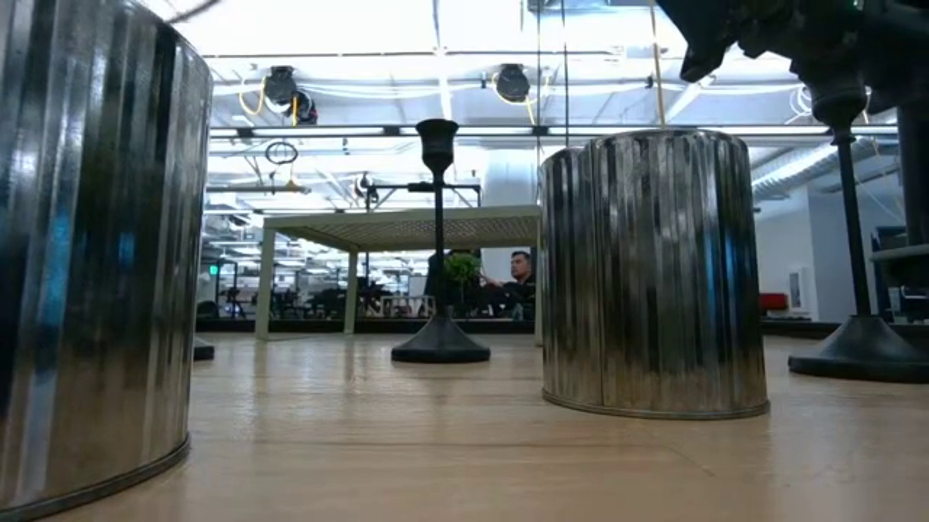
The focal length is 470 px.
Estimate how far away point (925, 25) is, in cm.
33.8
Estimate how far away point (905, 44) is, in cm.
34.0
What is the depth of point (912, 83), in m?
0.344
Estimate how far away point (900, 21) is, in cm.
33.6
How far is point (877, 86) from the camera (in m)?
0.368
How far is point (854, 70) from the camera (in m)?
0.360
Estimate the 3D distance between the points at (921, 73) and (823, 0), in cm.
9.3
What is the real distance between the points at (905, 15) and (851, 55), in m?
0.039
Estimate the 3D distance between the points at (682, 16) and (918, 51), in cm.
16.3
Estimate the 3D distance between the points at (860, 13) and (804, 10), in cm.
3.8
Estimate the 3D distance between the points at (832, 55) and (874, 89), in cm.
5.6
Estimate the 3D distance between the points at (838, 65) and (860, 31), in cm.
2.8
